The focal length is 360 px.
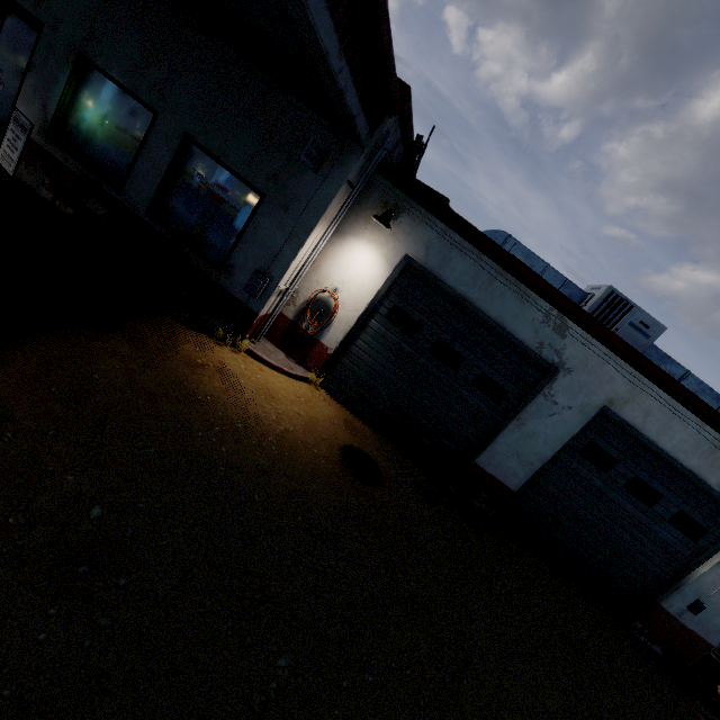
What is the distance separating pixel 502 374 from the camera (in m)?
7.00

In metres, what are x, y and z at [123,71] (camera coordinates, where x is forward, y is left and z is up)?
(6.06, 3.99, 4.86)

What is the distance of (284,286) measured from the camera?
655 centimetres

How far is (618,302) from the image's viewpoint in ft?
23.4

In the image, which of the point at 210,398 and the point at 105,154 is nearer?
the point at 210,398

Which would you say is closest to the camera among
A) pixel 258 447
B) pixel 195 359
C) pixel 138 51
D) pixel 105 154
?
pixel 258 447

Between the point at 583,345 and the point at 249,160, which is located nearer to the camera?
the point at 249,160

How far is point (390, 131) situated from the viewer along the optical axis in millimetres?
6047

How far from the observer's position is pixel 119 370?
14.0ft

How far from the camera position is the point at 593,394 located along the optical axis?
662 centimetres

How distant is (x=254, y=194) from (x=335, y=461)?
4681 millimetres

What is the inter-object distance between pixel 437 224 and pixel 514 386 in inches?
134

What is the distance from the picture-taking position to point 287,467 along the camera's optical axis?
4859 millimetres

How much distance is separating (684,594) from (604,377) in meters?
4.71

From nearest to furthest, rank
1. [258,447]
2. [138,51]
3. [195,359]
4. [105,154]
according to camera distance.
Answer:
[258,447] < [195,359] < [138,51] < [105,154]

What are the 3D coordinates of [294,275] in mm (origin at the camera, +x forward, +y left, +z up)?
(6688, 1223, 1578)

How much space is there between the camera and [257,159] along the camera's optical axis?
19.6 ft

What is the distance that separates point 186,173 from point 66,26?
307 centimetres

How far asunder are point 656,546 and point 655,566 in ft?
1.50

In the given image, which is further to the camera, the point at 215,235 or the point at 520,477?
the point at 520,477

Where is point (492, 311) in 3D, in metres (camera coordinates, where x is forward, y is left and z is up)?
(6.64, -2.44, 0.90)

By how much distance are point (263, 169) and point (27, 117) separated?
4.61m

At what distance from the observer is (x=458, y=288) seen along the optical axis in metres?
6.67
